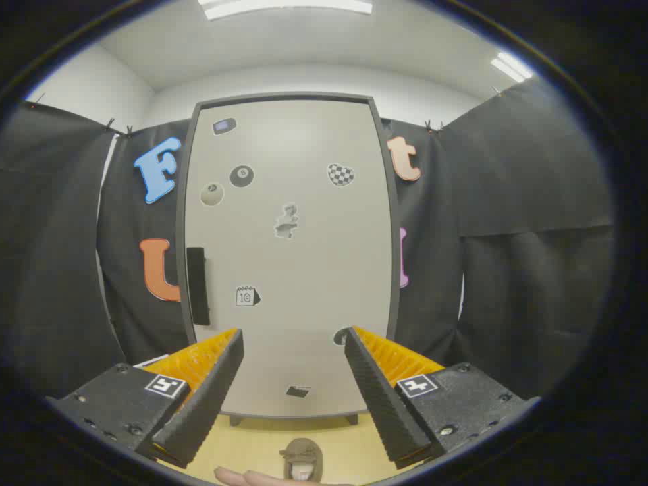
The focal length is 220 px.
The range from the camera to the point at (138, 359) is 74 cm.
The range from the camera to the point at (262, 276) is 36 cm.
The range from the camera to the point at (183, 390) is 6 cm.
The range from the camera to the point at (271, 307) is 36 cm.
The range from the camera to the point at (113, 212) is 76 cm.
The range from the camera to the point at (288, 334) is 36 cm.
